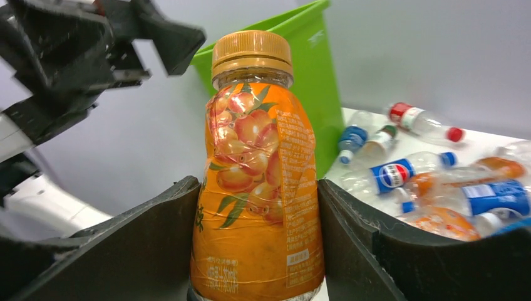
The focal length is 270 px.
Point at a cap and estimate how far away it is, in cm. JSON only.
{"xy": [248, 48], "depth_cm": 11.7}
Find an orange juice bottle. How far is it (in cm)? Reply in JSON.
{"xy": [257, 263], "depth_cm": 9.5}
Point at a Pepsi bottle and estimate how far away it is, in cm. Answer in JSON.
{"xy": [373, 181], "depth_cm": 54.7}
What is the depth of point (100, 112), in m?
0.700
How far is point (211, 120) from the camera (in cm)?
11.1
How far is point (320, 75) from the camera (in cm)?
63.7
